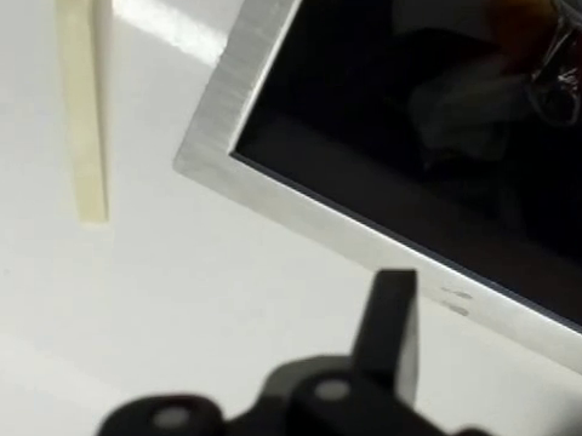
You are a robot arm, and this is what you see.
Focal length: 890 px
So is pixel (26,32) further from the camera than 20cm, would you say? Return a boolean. True
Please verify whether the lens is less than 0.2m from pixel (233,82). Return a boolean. False
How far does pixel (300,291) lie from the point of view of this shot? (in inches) 14.6in
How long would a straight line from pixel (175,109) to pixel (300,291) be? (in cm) 8.6cm
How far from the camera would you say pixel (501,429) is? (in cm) 36.9cm
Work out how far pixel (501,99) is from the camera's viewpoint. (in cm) 65.4cm
